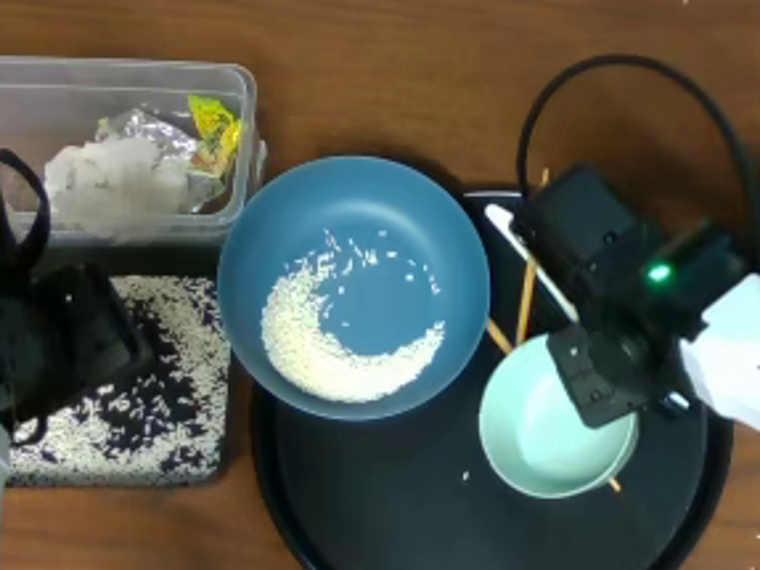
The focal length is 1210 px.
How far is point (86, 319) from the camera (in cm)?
66.6
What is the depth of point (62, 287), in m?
0.67
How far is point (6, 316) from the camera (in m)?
0.52
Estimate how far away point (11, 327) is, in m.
0.53
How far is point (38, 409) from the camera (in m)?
0.66
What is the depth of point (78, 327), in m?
0.67
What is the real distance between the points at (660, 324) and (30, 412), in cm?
34.9
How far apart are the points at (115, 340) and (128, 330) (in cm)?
2.1
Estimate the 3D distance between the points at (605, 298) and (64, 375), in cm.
29.6
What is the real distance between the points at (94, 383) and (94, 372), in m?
0.006
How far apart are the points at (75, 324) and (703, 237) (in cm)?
34.3
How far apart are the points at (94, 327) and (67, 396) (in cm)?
4.0
